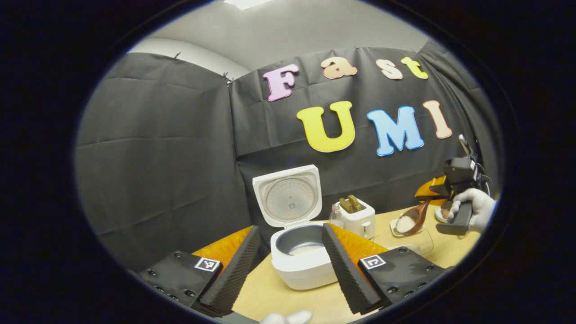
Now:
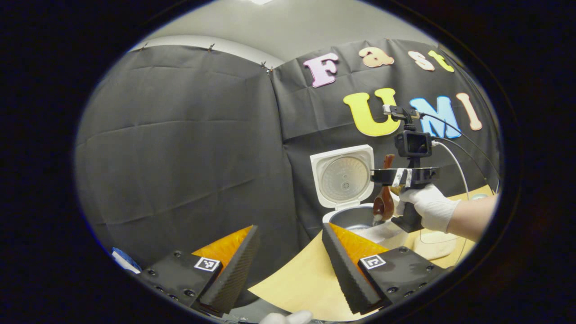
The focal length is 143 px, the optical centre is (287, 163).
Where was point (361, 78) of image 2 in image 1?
[318, 90]
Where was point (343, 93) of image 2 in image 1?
[297, 108]
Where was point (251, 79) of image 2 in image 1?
[209, 92]
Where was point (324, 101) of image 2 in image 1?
[277, 116]
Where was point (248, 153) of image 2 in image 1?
[200, 171]
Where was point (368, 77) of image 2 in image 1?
[326, 90]
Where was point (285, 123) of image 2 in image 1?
[239, 139]
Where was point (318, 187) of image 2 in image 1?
[263, 208]
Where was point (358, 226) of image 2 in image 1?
[309, 243]
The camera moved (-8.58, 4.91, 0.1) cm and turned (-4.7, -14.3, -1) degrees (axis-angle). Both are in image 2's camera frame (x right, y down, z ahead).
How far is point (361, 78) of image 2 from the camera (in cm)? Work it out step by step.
In image 1: (318, 90)
Lens distortion: too large to triangulate
Estimated depth ≈ 71.8 cm
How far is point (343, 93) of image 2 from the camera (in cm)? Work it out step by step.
In image 1: (297, 108)
Lens distortion: too large to triangulate
Estimated depth ≈ 81.3 cm
